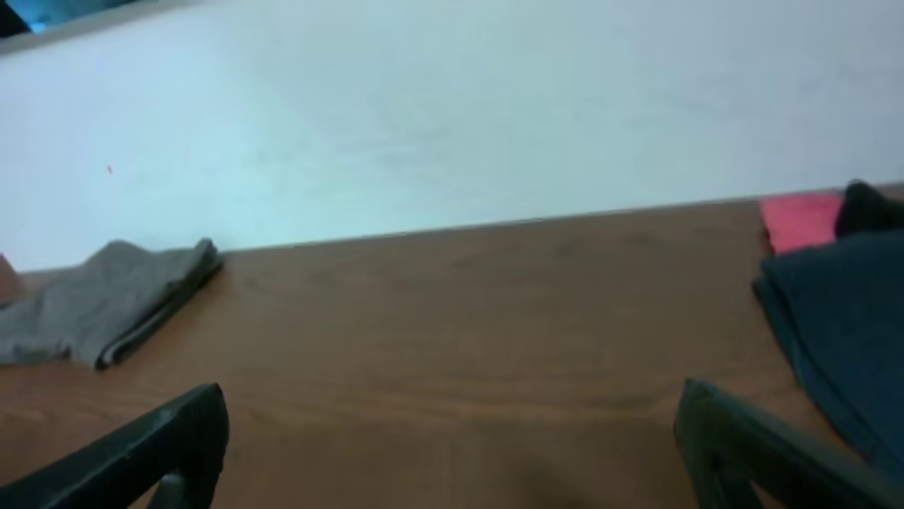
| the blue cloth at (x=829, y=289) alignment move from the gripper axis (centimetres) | right 29.3, down 10.0 |
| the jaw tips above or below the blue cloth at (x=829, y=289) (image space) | below |
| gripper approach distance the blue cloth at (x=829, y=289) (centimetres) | 23.7 |
